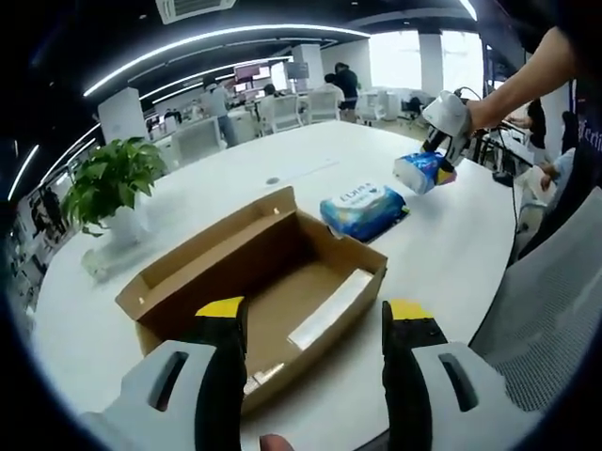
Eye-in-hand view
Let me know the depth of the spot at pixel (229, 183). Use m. Estimated at 0.612 m.
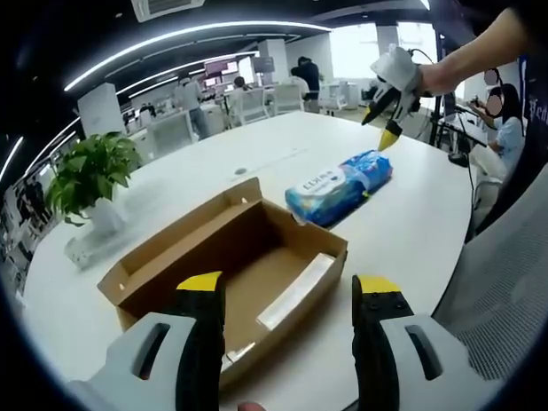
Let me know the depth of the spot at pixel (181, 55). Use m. Estimated at 3.811 m.
